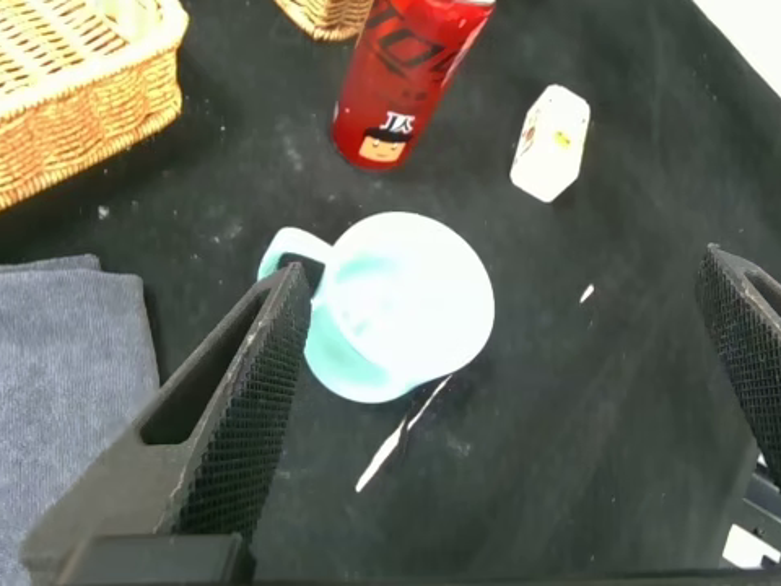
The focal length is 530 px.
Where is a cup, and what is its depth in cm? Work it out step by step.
Position in the image: (402, 303)
Opposite edges: (349, 228), (426, 381)
Apparent size = sqrt((426 - 349)^2 + (381 - 228)^2) = 171 px
Actual size: about 7.5 cm
Depth = focal length * actual size / apparent size = 530 * 7.5 / 171 = 23.2 cm
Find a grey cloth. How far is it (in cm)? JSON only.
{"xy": [52, 355], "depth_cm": 22.7}
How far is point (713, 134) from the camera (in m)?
0.581
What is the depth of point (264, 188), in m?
0.324
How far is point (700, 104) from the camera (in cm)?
59.2
